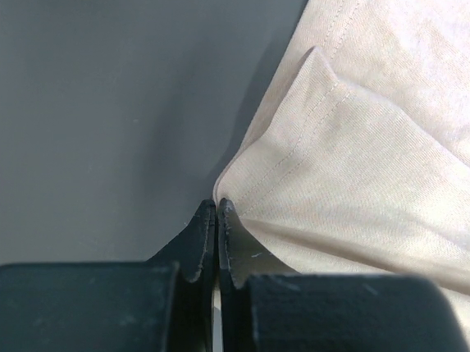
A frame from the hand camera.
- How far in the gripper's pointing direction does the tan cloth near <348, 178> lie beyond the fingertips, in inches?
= 0.5
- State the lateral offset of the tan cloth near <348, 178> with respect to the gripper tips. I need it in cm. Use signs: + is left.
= -6.2
